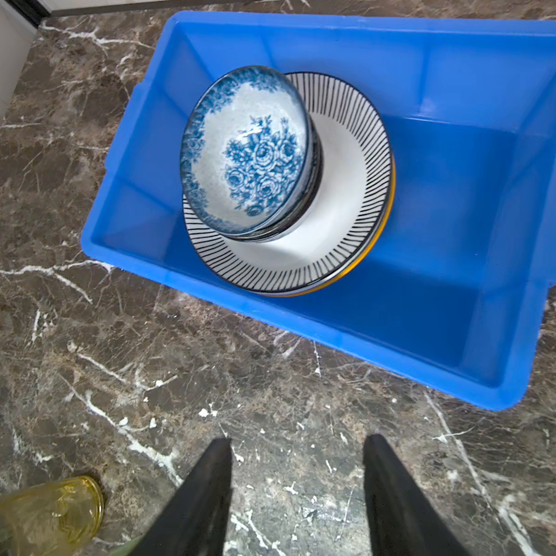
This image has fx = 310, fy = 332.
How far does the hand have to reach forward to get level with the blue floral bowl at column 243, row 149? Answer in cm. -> 23.8
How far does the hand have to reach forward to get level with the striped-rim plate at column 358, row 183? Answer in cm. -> 22.7
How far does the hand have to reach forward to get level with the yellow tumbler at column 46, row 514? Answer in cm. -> 10.3
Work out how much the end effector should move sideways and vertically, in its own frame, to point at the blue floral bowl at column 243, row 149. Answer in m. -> left by 0.046 / up by 0.055
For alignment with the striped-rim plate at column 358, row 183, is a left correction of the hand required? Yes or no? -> No
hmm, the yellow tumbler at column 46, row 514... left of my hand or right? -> left
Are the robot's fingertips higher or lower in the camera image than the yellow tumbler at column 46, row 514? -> Higher
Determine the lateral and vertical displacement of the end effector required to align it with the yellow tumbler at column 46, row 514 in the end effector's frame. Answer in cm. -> left by 22.9 / down by 22.6
